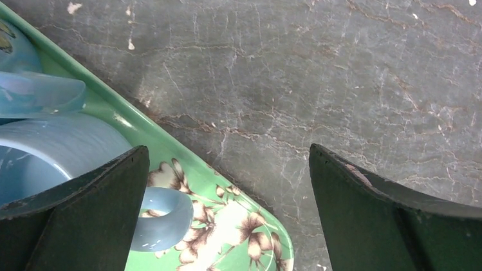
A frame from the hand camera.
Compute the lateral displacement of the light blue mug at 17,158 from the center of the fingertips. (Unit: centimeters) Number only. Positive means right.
-14.0
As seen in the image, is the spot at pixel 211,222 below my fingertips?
yes
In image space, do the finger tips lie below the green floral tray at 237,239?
no
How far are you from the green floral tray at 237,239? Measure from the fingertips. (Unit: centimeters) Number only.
10.6
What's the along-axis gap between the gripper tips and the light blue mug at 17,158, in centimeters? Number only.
1.6
